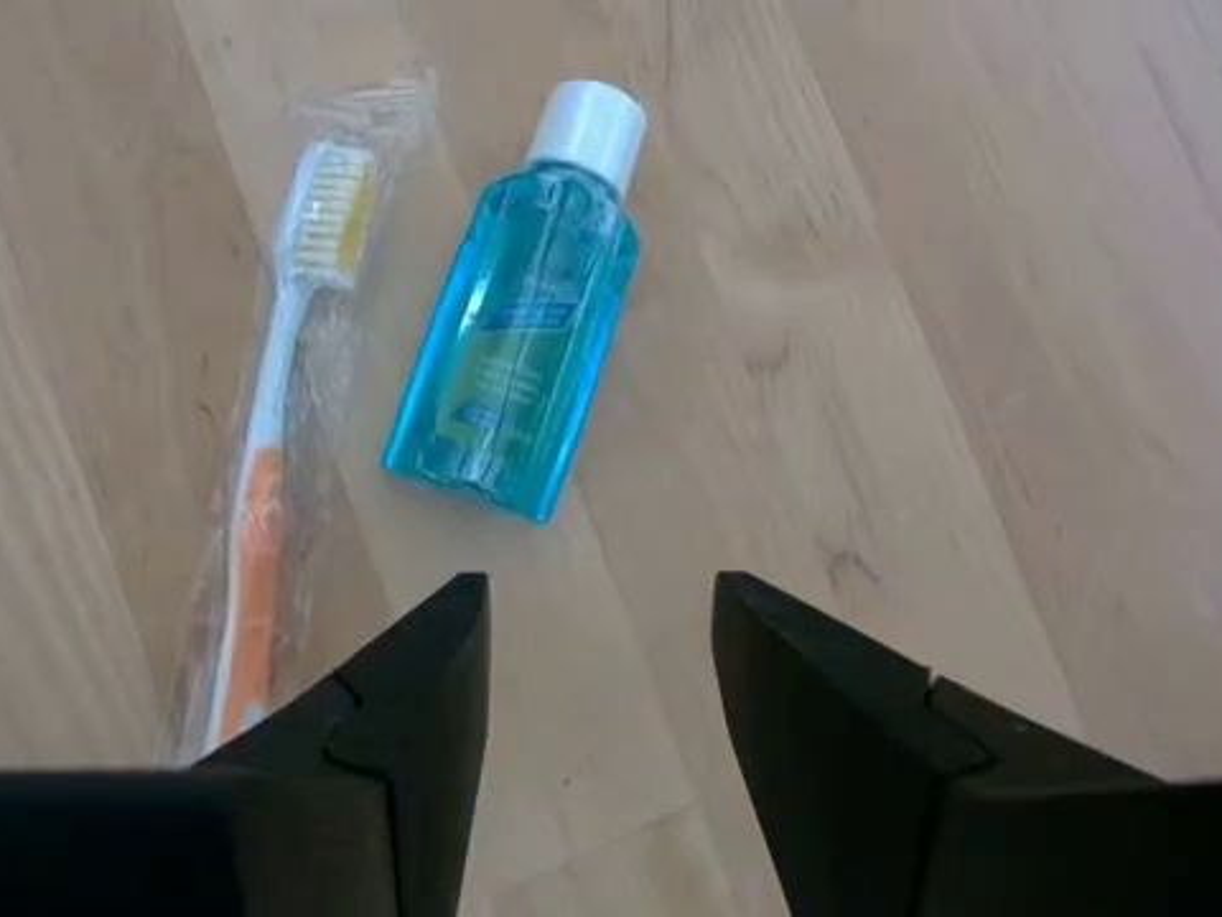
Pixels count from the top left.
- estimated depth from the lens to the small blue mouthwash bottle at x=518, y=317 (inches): 6.3
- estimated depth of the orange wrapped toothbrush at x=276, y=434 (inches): 6.6
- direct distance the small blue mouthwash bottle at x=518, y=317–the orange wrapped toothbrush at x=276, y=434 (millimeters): 54
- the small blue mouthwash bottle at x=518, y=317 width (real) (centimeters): 3.6
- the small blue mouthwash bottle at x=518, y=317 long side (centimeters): 9.0
